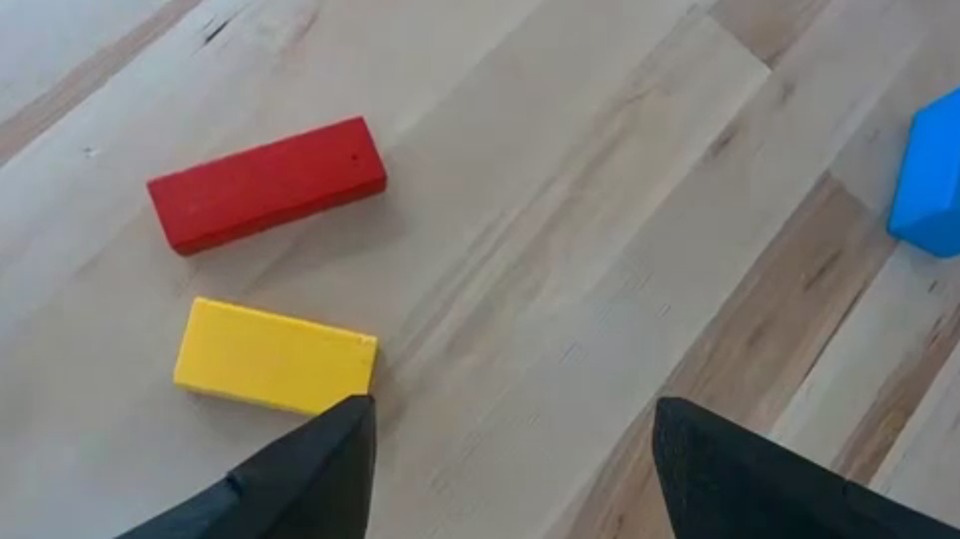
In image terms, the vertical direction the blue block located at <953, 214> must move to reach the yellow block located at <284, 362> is down.
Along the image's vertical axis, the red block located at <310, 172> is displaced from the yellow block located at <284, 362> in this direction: up.
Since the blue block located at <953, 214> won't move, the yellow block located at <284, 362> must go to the right in the image to meet it.
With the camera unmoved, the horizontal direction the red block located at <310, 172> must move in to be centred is right.
